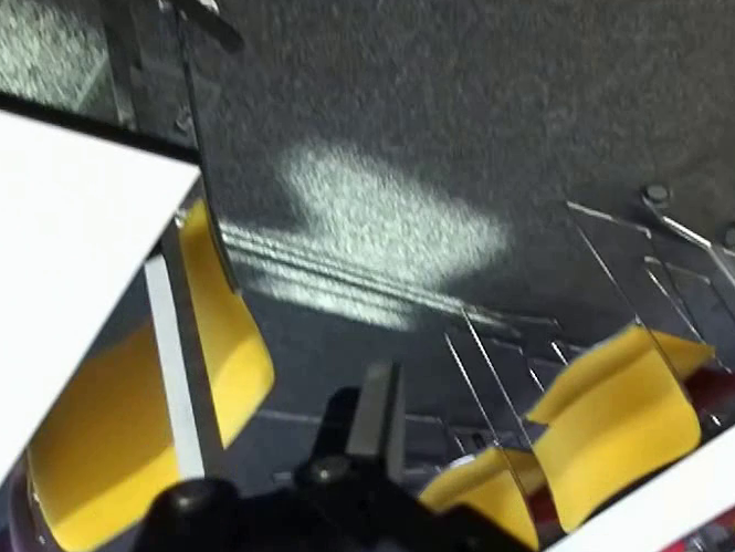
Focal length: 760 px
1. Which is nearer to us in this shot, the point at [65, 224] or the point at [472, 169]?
point at [65, 224]
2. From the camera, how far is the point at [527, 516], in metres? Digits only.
1.97
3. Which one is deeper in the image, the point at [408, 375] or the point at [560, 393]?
point at [408, 375]
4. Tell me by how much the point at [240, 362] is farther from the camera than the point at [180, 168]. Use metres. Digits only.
0.22
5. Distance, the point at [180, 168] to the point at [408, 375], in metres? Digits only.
1.91
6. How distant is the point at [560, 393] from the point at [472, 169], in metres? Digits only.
0.62
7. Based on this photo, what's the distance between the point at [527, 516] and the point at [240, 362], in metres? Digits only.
1.37
